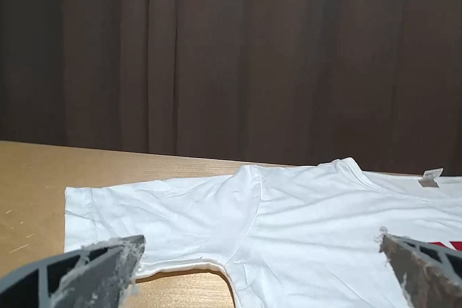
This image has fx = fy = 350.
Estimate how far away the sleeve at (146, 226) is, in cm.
30.3
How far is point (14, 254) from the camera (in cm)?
23.5
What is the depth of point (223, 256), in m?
0.260
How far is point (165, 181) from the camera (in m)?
0.379
